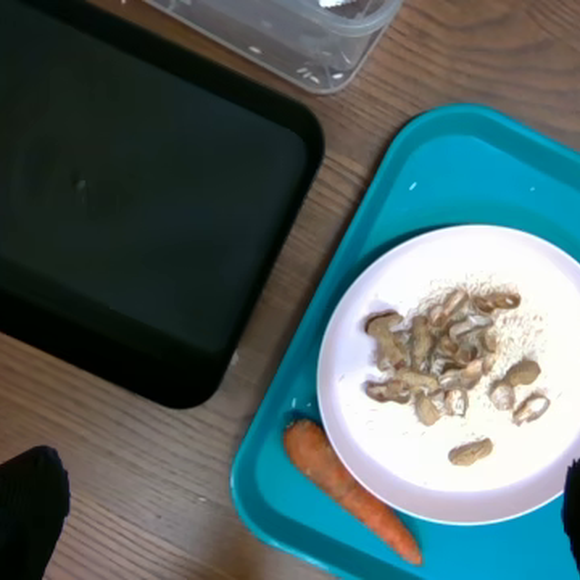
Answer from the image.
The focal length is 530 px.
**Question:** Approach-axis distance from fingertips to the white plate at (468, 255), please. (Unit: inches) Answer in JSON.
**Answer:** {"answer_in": 8.8}

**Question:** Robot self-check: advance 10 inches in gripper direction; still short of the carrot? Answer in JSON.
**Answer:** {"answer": false}

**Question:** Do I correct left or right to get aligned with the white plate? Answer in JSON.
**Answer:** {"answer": "right"}

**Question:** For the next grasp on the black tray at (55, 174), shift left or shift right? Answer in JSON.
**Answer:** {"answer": "left"}

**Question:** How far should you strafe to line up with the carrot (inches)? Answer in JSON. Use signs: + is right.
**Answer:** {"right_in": -0.2}

